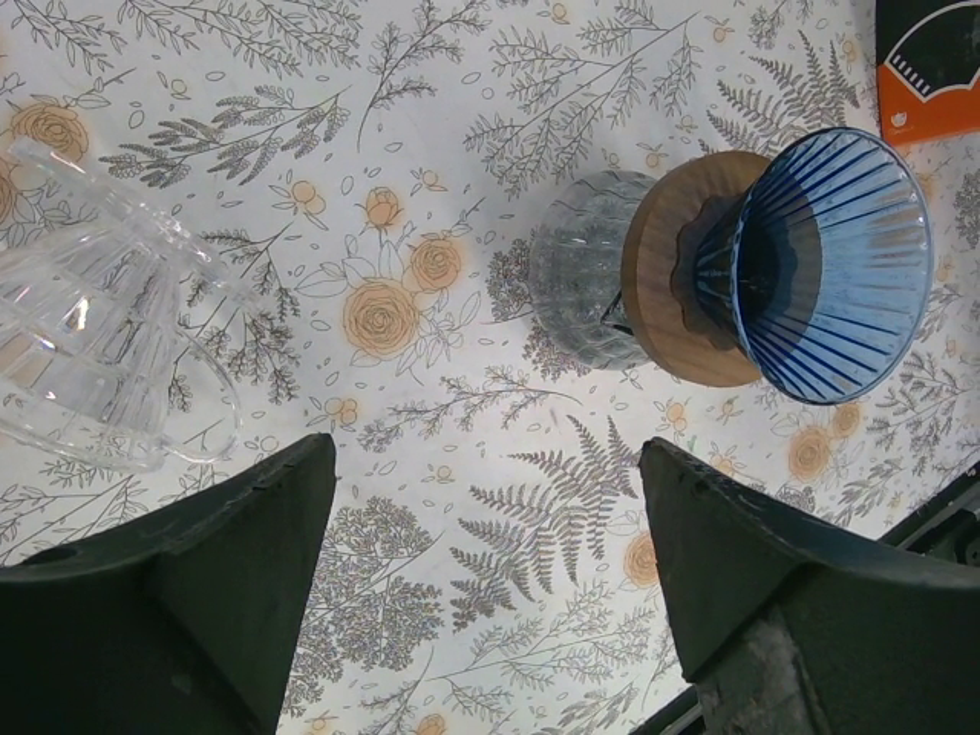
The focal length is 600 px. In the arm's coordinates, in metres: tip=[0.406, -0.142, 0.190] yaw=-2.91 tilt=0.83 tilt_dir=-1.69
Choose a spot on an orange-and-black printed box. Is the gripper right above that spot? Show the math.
Orange-and-black printed box: pixel (927, 37)
Spot straight below the gripper: (368, 375)
Offset right in the image ≈ 0.340 m
Offset up in the image ≈ 0.210 m
Image right, in the arm's axes = (cos(yaw), sin(yaw)) = (cos(-2.91), sin(-2.91)) = (-0.973, -0.230)
Image up, in the arm's axes = (-sin(yaw), cos(yaw)) = (0.230, -0.973)
Move = offset right * image right + offset up * image up = 0.340 * (-0.973, -0.230) + 0.210 * (0.230, -0.973) = (-0.283, -0.283) m
New position = tip + move = (0.406, -0.142) + (-0.283, -0.283) = (0.123, -0.425) m
Length of the move = sqrt((-0.283)^2 + (-0.283)^2) = 0.400 m
Lined up (within 0.02 m)? 0.400 >= 0.02, so no
